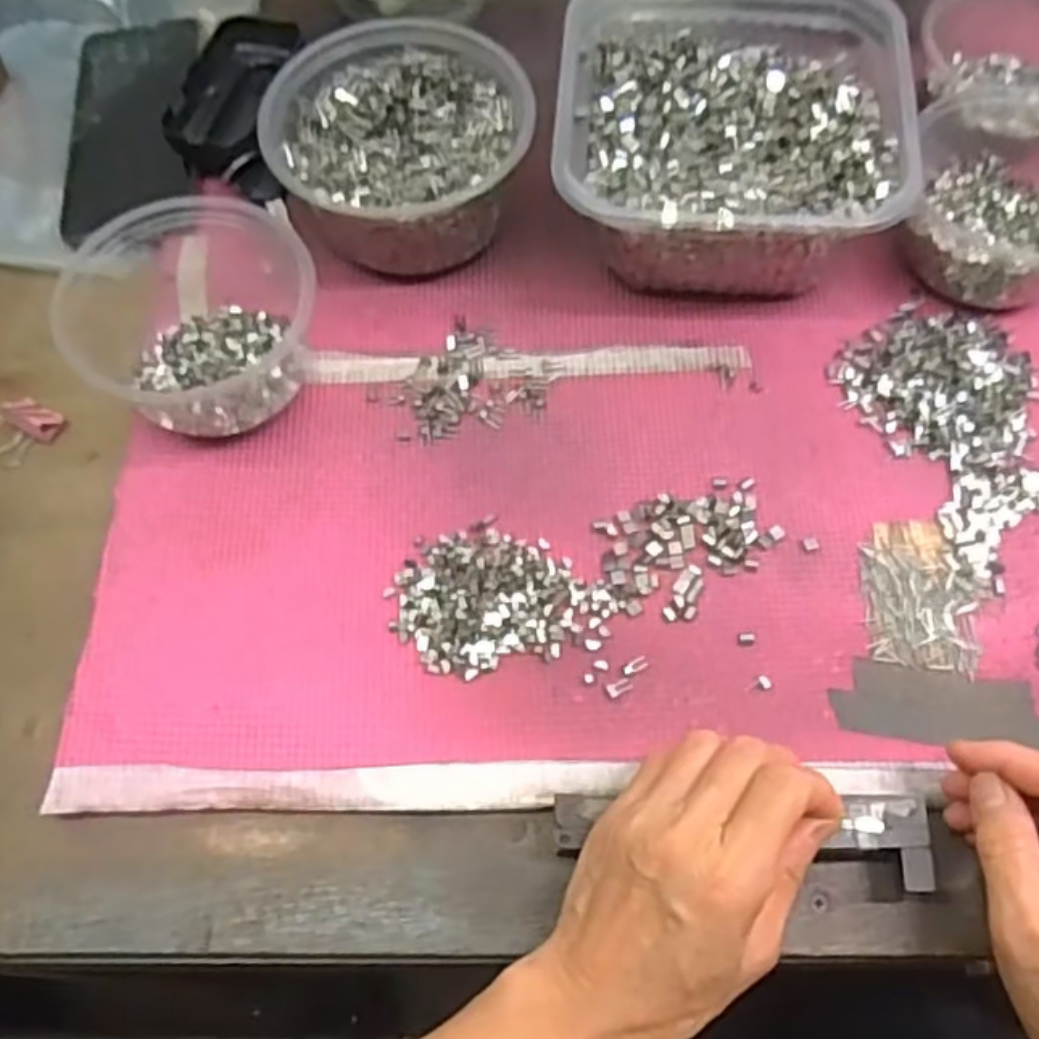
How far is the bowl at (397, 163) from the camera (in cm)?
49.3
